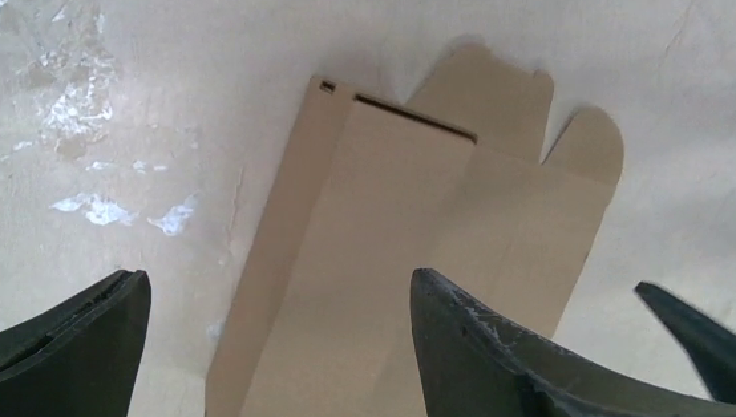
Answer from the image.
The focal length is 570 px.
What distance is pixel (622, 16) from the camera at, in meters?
0.321 m
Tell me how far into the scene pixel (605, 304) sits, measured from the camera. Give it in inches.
14.6 in
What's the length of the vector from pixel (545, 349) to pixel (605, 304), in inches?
11.9 in
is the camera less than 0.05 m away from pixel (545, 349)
Nope
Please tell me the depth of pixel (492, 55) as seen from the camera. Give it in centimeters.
30.8 cm
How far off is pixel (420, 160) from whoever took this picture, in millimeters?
211 mm
